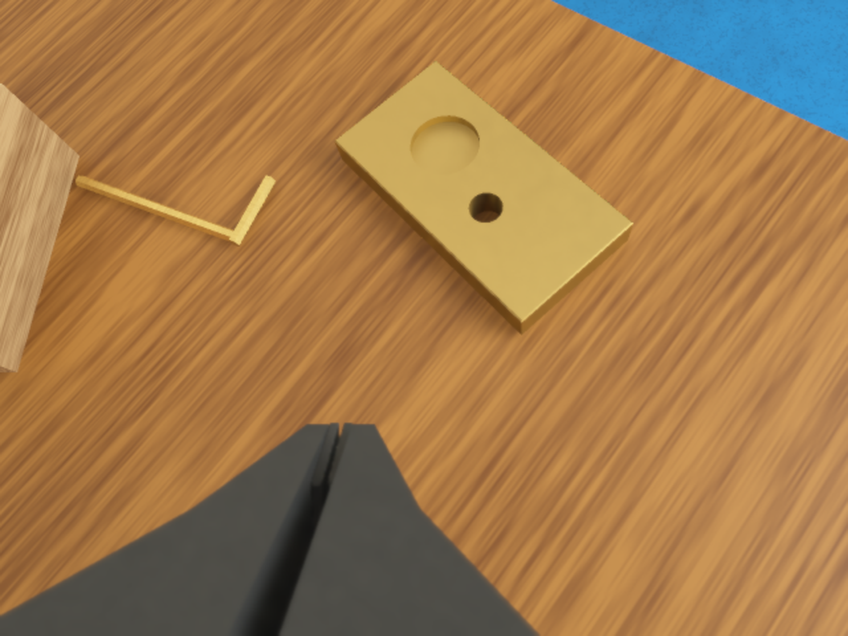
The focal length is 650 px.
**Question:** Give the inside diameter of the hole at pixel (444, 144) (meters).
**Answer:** Roughly 0.024m.

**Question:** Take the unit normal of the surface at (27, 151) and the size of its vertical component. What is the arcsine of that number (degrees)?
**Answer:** Roughly 0°.

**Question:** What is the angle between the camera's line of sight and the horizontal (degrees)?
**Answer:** Roughly 68°.

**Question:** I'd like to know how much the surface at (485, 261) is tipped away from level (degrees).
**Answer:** Roughly 0°.

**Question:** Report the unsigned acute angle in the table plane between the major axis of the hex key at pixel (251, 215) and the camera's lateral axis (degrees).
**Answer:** Roughly 24°.

